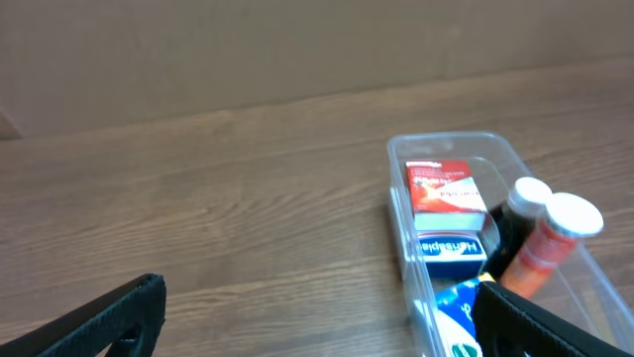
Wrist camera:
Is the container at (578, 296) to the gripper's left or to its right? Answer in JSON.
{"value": "right"}
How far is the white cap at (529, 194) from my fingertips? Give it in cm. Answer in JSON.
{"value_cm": 25.5}
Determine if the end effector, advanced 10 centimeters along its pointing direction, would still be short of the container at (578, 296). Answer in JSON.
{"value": true}
